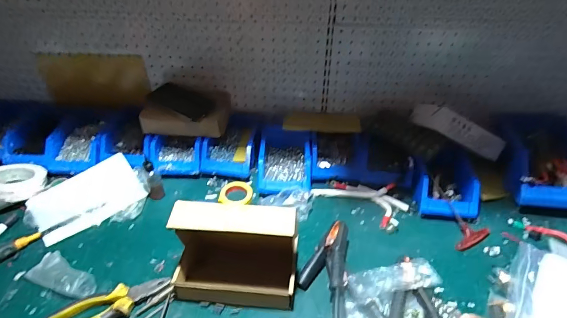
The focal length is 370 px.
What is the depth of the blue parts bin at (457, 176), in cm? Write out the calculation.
Endpoints: (448, 148), (448, 218)
Physical size ≈ 15.1 cm
Size in the image = 218 − 148 = 70 px
Depth = focal length × physical size / size in the image = 370 × 15.1 / 70 = 79.8 cm
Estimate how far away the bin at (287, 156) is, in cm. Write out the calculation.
Endpoints: (275, 125), (275, 194)
Physical size ≈ 15.9 cm
Size in the image = 194 − 125 = 69 px
Depth = focal length × physical size / size in the image = 370 × 15.9 / 69 = 85.3 cm
